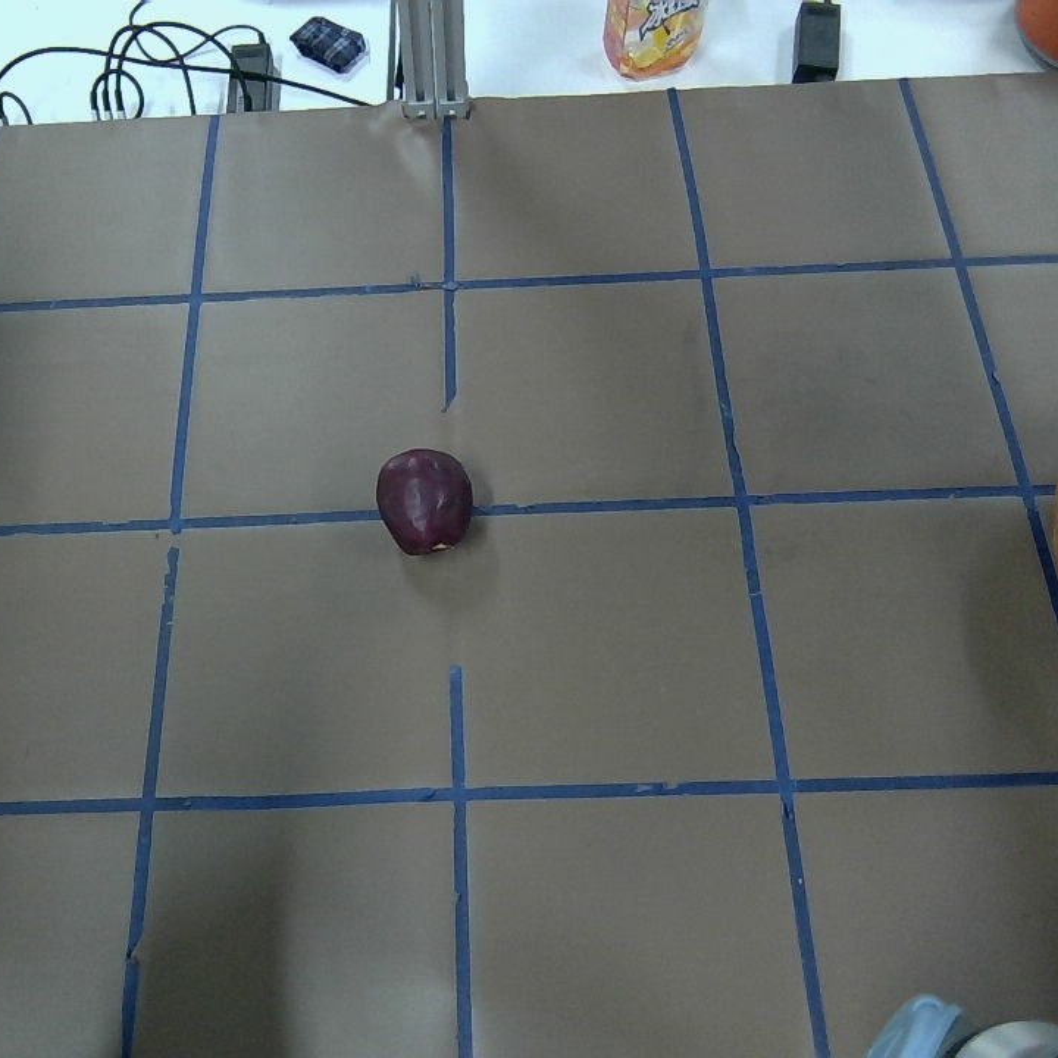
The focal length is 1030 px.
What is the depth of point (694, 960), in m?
0.731
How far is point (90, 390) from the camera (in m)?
0.957
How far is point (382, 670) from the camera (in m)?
0.830
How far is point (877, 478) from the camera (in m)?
0.873
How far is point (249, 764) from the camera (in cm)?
80.2
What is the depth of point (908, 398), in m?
0.905
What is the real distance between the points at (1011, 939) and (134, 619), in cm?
70.6
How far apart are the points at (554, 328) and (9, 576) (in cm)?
53.3
